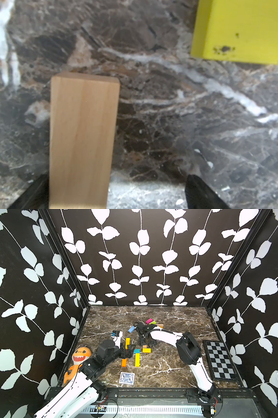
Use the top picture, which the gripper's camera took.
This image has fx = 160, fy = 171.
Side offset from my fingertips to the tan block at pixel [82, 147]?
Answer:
1.7cm left
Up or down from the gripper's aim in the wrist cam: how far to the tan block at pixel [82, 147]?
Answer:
3.0cm up
